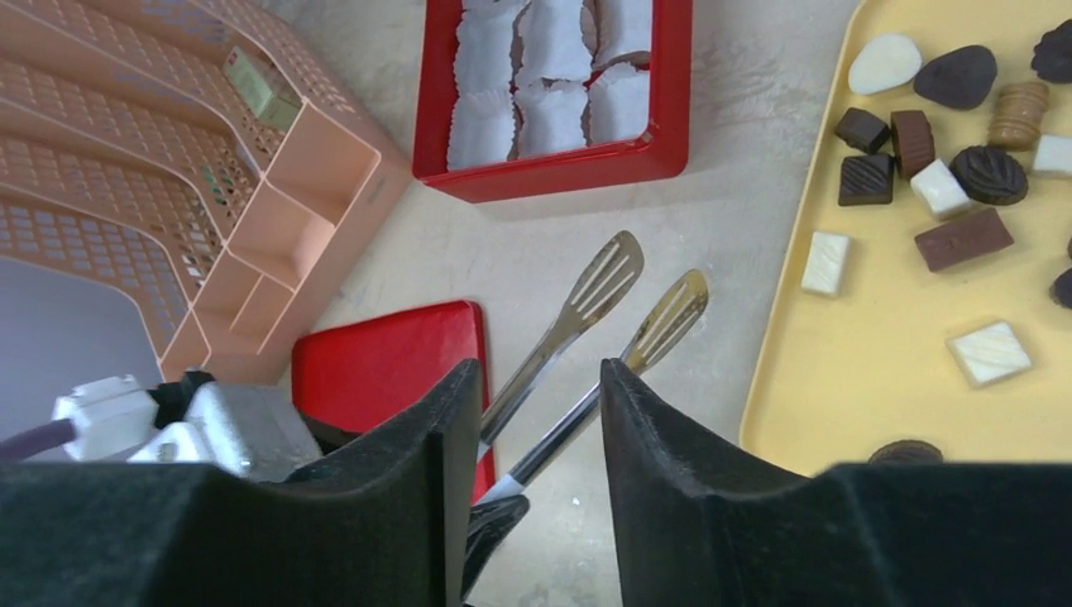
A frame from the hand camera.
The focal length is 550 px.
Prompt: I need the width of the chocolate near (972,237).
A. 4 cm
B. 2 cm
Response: B

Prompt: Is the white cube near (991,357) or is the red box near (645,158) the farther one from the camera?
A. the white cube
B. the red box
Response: B

